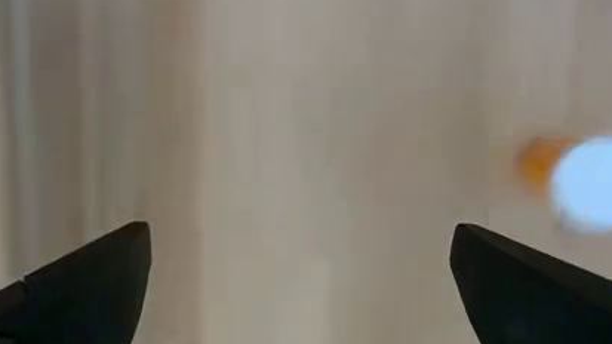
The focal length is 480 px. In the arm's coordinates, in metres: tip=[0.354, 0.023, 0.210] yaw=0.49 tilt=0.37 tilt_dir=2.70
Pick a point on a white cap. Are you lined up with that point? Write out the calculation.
White cap: pixel (605, 177)
Going straight down, the gripper lands at: (346, 180)
Error right in the picture ~ 0.127 m
Error up in the picture ~ 0.008 m
Picture right, in the arm's axes = (cos(yaw), sin(yaw)) = (cos(0.49), sin(0.49)) = (0.882, 0.471)
Picture up, in the arm's axes = (-sin(yaw), cos(yaw)) = (-0.471, 0.882)
Move = error right * picture right + error up * picture up = 0.127 * (0.882, 0.471) + 0.008 * (-0.471, 0.882) = (0.108, 0.067) m
Goal = tip + move = (0.354, 0.023) + (0.108, 0.067) = (0.462, 0.090) m
Distance to move = sqrt(0.108**2 + 0.067**2) = 0.127 m
Lined up (within 0.02 m)? 0.127 >= 0.02, so no
